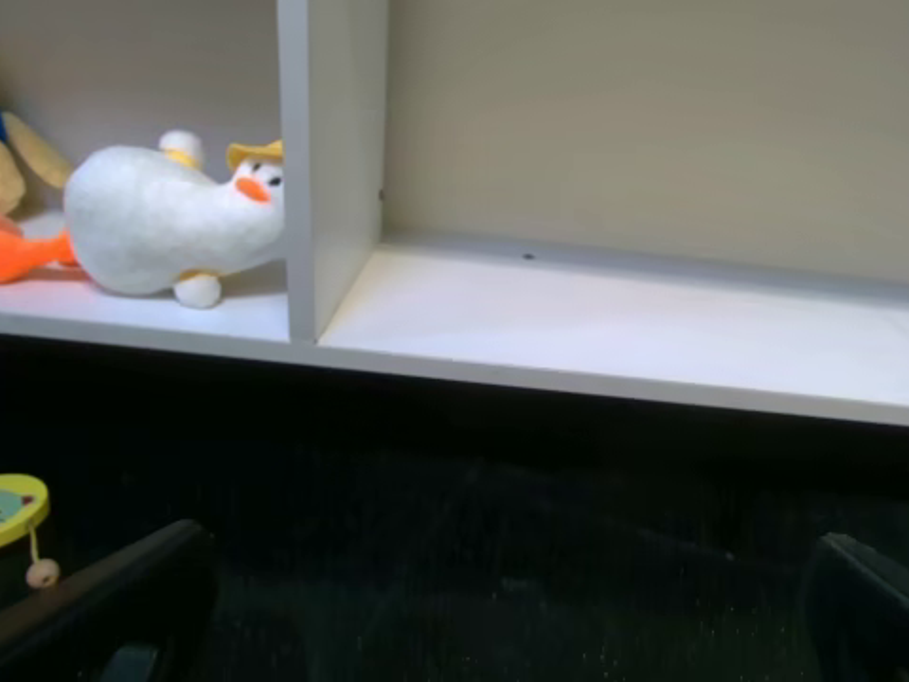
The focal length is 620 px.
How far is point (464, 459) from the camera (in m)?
0.37
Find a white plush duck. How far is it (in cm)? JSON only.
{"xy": [169, 230], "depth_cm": 30.3}
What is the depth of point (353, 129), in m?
0.34
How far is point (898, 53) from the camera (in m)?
0.42
